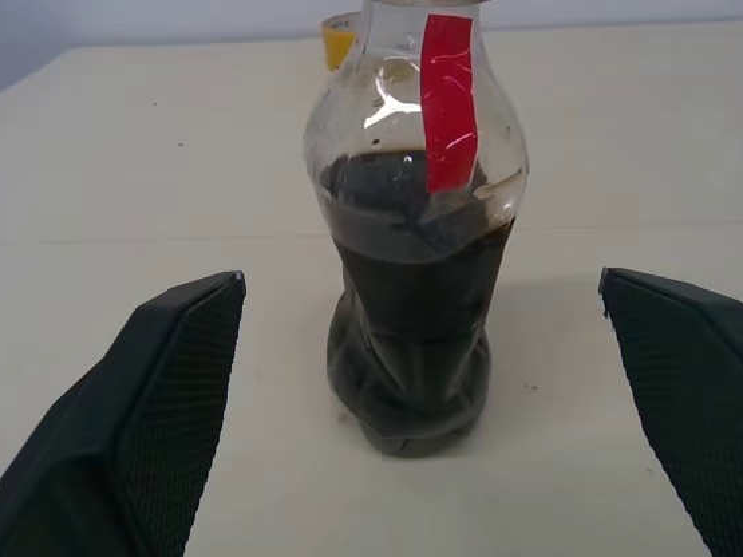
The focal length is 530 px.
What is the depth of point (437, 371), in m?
0.152
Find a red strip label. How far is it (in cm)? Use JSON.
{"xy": [445, 58], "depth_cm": 10.9}
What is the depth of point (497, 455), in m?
0.182
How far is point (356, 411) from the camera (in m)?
0.166
